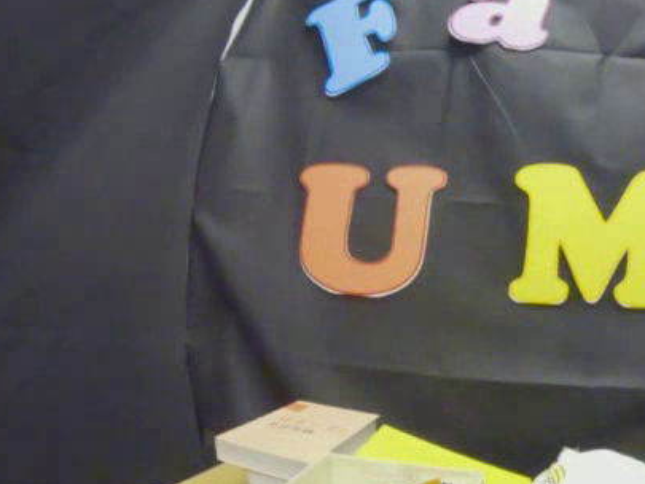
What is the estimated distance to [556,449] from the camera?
756 millimetres

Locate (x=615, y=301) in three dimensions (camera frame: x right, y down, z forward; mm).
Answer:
(480, 115, 743)

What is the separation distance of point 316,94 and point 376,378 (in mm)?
649

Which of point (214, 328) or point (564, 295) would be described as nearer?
point (564, 295)

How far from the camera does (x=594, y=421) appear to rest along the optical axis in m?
0.732

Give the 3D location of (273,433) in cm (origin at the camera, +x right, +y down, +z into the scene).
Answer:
(-9.3, 29.1, 67.7)

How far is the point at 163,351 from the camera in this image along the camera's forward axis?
3.379 ft

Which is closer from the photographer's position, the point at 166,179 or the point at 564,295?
the point at 564,295

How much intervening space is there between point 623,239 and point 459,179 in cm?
31.6

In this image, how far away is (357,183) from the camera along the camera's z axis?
0.969 meters

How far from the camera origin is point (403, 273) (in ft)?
2.977

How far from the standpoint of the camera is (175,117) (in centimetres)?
109.3

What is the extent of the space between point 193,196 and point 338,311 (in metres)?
0.453

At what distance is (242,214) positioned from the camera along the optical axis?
1.042 meters

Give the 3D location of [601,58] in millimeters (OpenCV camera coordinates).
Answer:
(475, -410, 799)

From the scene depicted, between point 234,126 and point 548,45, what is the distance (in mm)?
661

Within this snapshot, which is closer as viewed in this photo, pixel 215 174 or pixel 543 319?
pixel 543 319

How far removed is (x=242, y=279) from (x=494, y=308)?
0.493 meters

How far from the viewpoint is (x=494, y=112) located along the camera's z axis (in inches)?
34.45

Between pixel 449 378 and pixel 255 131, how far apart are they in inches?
26.77

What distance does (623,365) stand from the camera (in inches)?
28.40
